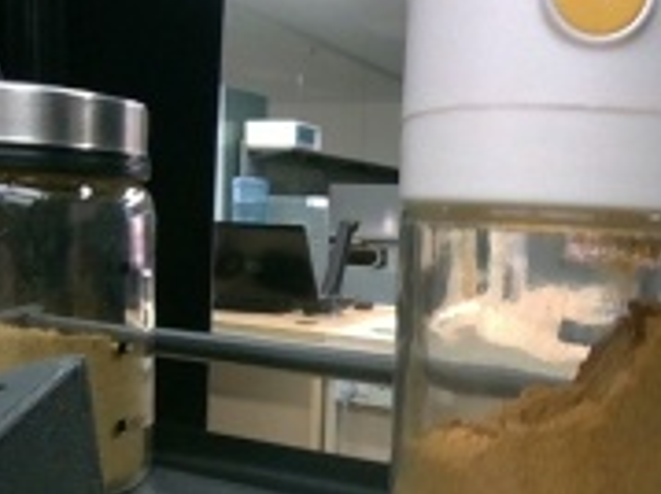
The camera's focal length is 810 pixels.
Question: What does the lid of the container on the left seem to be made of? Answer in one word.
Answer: Metal

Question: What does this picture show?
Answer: Two clear containers of brownish powder stand in the foreground, with a desk and a dark laptop in the background.

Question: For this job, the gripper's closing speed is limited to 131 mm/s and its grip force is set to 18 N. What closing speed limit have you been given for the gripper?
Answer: The gripper's closing speed is limited to 131 mm/s.

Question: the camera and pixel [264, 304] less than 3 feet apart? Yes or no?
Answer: no

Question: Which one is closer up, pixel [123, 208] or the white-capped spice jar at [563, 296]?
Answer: It looks like the white-capped spice jar at [563, 296] is nearer.

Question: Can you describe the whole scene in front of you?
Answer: Two see-through containers partly filled with tan or brown powder stand close to you, one with a silvery lid and the other with a white top. A dark bar runs across between them. Behind is an office-like room with a dark laptop on a light wooden desk.

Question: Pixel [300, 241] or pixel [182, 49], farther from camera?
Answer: Pixel [300, 241] lies farther out.

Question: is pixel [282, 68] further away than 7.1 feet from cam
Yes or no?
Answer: yes

